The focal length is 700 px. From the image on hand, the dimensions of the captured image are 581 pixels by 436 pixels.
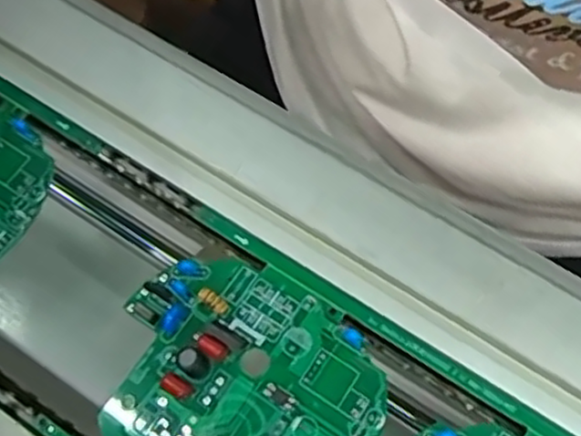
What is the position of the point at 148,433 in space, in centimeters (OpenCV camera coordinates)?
(-4.7, 7.2, 23.7)

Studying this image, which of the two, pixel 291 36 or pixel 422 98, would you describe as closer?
pixel 422 98

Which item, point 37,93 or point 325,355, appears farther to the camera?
point 37,93

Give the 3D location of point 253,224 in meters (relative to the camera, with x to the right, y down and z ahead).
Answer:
(-0.014, 0.002, 0.259)

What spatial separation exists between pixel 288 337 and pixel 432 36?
136 mm

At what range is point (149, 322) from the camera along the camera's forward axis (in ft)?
0.81

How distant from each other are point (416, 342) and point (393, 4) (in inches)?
5.43

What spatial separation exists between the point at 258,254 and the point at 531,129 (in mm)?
125

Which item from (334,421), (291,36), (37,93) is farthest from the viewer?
(291,36)

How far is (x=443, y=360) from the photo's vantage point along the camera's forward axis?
9.44 inches

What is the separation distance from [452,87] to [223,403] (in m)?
0.16

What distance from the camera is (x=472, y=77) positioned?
288 millimetres

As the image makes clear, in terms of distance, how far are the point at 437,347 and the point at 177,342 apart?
3.57 inches

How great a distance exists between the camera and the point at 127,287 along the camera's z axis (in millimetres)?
377

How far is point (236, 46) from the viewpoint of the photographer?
738 millimetres

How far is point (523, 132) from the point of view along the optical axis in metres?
0.29

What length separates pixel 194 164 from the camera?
26.8 centimetres

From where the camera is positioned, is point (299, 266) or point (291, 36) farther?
point (291, 36)

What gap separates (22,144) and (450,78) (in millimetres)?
177

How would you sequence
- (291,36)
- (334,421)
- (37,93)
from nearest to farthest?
(334,421) → (37,93) → (291,36)

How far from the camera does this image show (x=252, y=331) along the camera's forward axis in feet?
0.81

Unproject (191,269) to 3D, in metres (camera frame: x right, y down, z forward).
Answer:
(-0.035, 0.018, 0.253)

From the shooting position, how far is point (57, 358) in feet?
1.15
